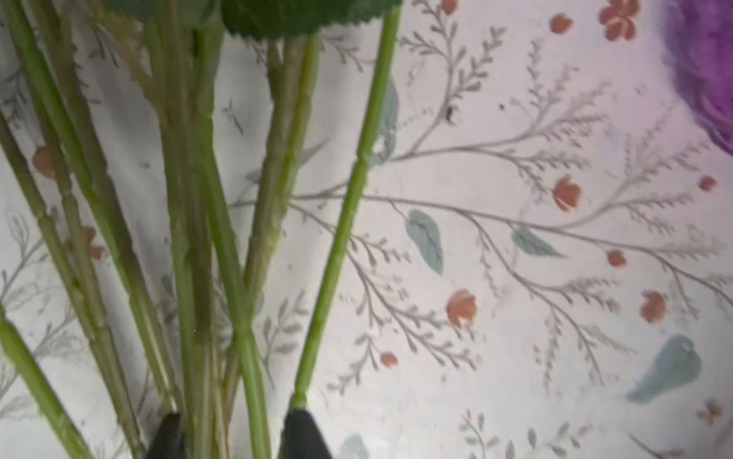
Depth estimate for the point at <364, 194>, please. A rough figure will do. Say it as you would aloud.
eighteen centimetres
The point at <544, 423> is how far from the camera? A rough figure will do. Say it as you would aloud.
twenty-two centimetres
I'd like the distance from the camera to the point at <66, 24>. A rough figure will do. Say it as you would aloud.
thirteen centimetres
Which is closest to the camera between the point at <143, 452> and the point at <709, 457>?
the point at <143, 452>
